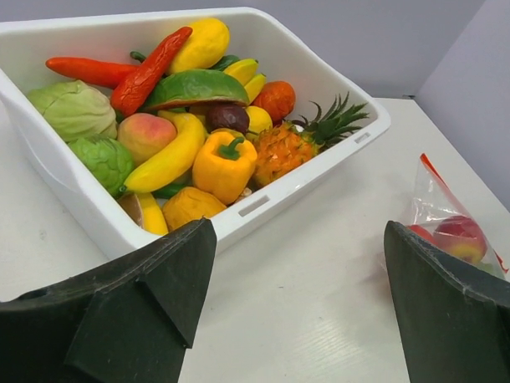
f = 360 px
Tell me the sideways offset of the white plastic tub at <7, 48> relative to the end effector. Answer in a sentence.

I need to move sideways to line up with the white plastic tub at <7, 48>, and the move is 29.8 cm to the left.

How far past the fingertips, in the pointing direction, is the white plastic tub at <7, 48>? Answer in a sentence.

Along the tool axis, the white plastic tub at <7, 48> sits beyond the tool tip by 24.7 cm.

